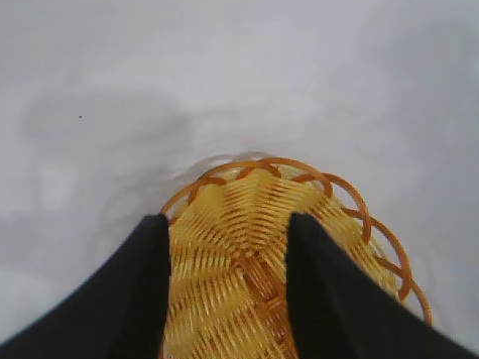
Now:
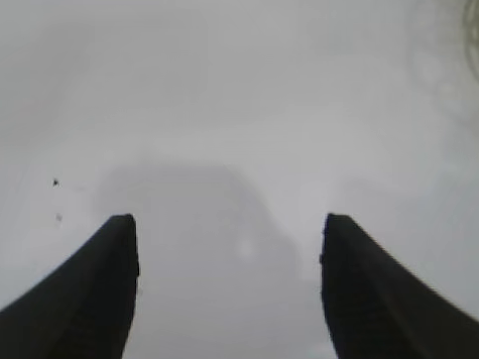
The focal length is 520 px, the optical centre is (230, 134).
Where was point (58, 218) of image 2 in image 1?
out of view
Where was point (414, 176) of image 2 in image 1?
out of view
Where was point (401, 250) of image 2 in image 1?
out of view
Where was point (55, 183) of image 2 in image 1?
out of view
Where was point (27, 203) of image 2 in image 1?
out of view
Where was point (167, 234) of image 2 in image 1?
out of view
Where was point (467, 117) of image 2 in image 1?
out of view
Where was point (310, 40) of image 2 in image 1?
out of view
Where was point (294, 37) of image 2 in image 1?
out of view
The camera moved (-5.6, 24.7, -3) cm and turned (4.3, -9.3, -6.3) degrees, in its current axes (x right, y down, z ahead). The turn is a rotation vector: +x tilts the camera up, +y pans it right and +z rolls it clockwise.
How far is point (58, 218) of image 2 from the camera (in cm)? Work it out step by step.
Same point in image 1: out of view, so can't triangulate
Depth ≈ 29.0 cm
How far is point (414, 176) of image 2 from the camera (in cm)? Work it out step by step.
Same point in image 1: out of view, so can't triangulate
Depth ≈ 27.1 cm
